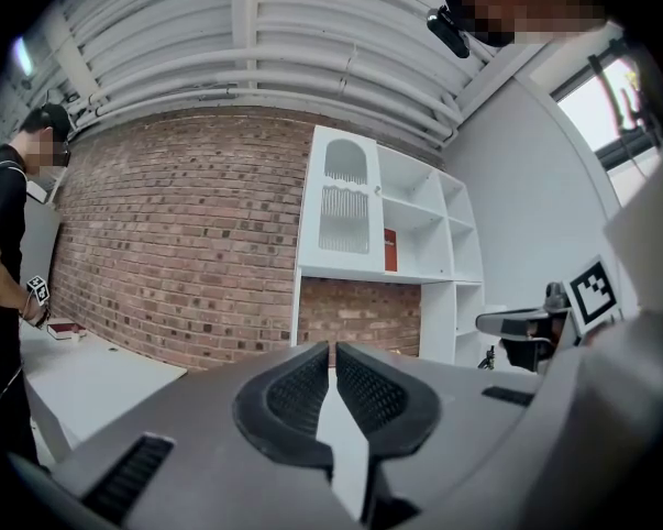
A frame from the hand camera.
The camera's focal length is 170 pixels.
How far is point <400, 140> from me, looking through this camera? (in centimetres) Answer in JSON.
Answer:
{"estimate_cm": 127.7}
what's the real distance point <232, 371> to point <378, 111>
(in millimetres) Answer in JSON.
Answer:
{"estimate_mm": 1721}
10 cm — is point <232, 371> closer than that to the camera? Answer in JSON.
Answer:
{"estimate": true}
